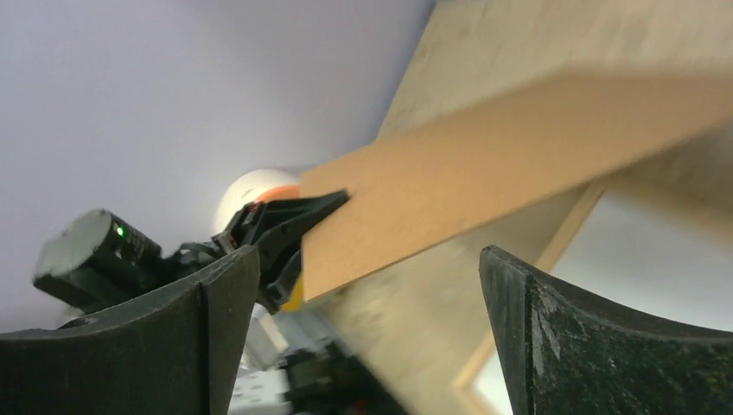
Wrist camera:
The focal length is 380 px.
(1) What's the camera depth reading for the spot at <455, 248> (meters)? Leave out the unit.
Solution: 0.576
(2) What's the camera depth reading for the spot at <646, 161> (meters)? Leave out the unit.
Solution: 0.427
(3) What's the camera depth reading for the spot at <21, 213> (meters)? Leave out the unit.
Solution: 0.545
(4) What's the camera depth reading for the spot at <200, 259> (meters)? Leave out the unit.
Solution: 0.304
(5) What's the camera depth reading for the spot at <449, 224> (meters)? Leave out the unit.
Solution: 0.250
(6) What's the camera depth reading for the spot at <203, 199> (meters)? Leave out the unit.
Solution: 0.695
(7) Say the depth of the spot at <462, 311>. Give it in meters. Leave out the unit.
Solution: 0.539
